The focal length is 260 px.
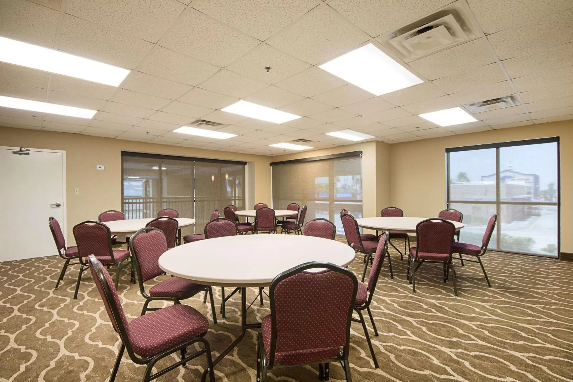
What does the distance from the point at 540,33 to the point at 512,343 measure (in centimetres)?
256

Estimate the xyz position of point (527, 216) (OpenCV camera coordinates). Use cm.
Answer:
(500, 53, 536)

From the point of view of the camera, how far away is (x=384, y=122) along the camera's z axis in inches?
193

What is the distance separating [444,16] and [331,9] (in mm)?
854

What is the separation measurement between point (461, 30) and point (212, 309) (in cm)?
327

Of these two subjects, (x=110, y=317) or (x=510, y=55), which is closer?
(x=110, y=317)

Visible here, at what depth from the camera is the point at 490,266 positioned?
4.40m

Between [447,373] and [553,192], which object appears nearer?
[447,373]

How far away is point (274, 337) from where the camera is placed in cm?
119

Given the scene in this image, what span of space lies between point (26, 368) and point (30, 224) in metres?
4.51

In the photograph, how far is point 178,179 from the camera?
7453mm

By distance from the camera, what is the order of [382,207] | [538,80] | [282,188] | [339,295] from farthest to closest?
[282,188] → [382,207] → [538,80] → [339,295]

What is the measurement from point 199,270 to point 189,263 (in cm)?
19

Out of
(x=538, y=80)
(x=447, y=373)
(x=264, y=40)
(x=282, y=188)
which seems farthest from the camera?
(x=282, y=188)

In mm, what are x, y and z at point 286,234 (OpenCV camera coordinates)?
(6, 514, 3023)

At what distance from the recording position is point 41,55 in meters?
2.39

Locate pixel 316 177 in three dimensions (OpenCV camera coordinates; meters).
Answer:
(0.94, -0.42, 8.20)

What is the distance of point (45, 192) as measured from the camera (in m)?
5.18

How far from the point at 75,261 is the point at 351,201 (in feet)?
20.8

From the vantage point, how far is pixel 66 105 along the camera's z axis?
3.73 meters

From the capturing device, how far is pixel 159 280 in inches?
147

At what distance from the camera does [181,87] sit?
3152 millimetres

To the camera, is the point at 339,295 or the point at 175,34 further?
the point at 175,34
